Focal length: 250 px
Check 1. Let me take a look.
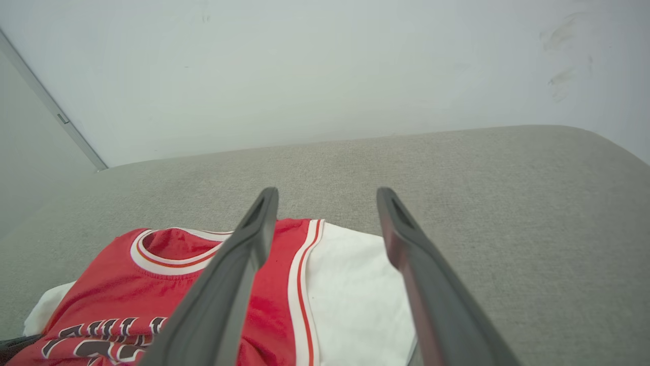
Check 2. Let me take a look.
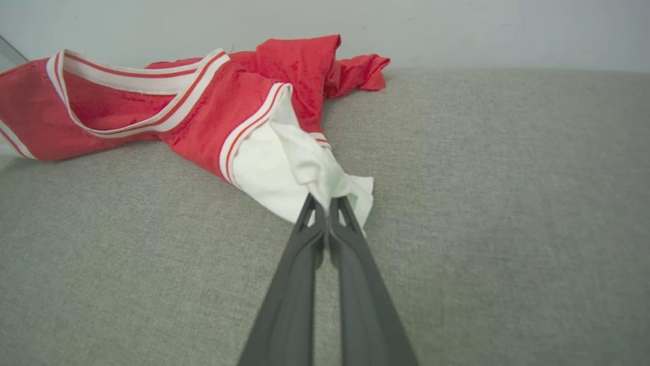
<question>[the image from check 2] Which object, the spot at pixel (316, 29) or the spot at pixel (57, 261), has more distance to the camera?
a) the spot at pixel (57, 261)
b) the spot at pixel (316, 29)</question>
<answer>b</answer>
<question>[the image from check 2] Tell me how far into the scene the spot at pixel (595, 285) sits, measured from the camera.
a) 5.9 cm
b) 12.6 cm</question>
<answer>b</answer>
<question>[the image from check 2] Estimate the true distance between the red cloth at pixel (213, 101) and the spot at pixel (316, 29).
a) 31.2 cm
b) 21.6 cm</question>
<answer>a</answer>
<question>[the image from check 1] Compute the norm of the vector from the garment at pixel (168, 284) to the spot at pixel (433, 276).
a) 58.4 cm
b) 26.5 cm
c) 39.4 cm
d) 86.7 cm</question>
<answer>b</answer>
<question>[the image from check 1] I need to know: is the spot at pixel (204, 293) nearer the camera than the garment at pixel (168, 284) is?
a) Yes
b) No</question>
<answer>a</answer>
